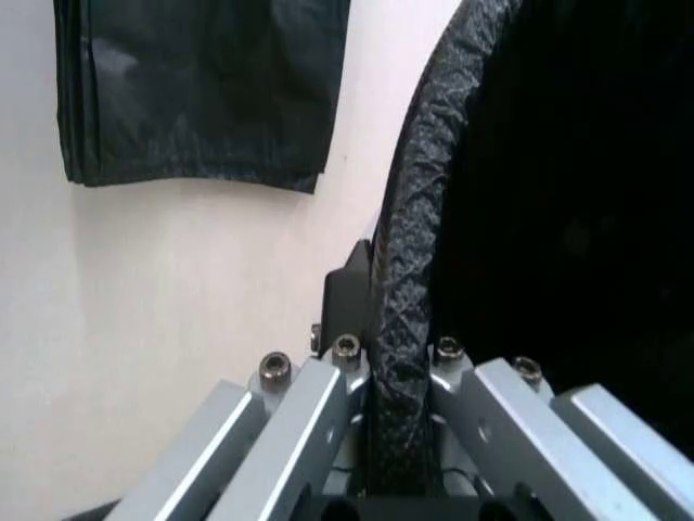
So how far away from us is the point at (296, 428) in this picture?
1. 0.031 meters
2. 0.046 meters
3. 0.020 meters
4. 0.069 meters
4.
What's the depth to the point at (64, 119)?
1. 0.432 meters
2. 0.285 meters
2.
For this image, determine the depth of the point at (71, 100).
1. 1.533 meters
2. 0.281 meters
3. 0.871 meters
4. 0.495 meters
2.
